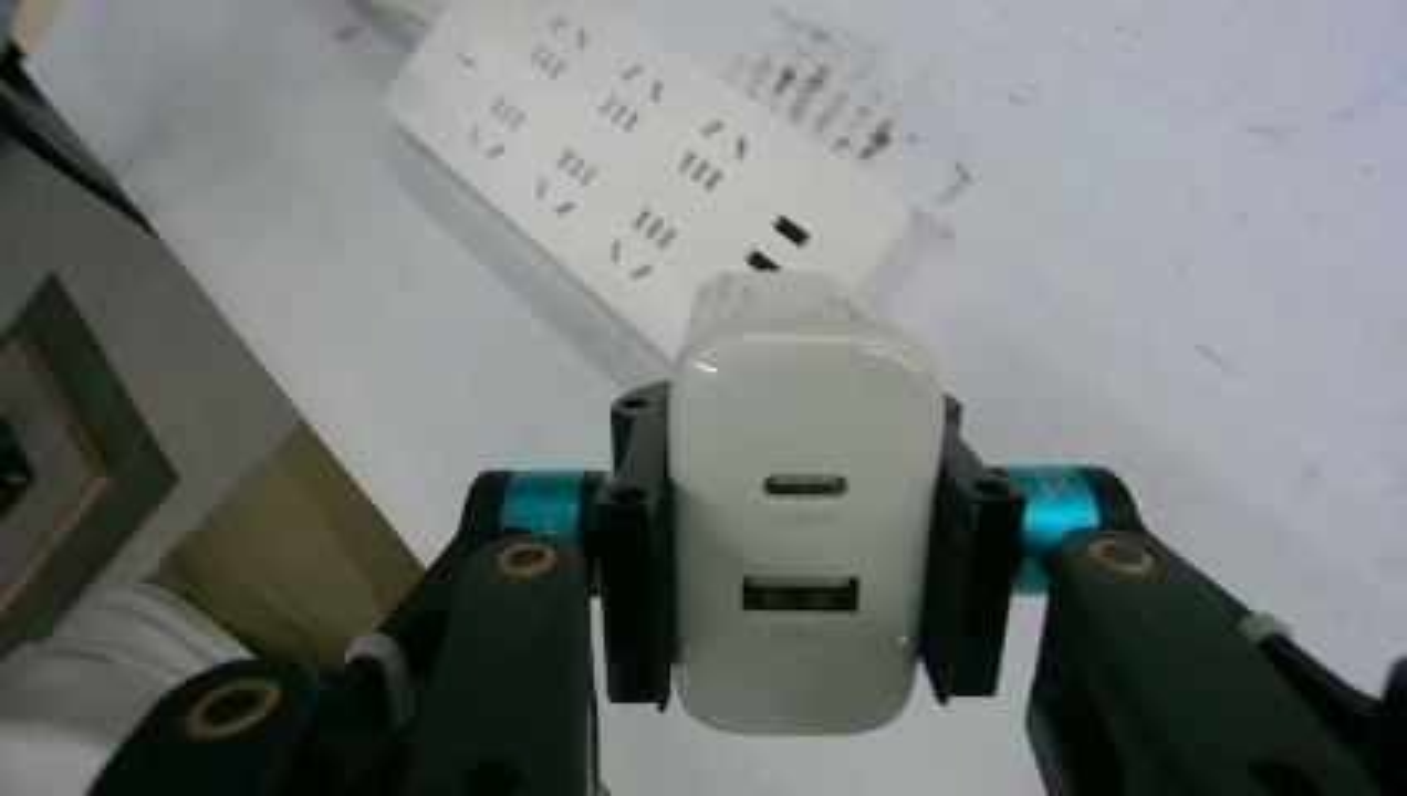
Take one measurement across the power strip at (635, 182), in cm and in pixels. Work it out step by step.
Physical size ≈ 8.4 cm
Edges: (575, 275), (705, 75)
Size in pixels = √((705 - 575)² + (275 - 75)²) = 239 px
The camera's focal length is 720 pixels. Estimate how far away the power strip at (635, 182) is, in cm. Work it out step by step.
Distance = focal length × physical size / size in pixels = 720 × 8.4 / 239 = 25.3 cm
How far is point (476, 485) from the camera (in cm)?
8.9
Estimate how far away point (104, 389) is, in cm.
141.2
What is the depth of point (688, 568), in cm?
8.9
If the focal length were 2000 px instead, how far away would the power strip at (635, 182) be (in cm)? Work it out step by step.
Distance = focal length × physical size / size in pixels = 2000 × 8.4 / 239 = 70.3 cm
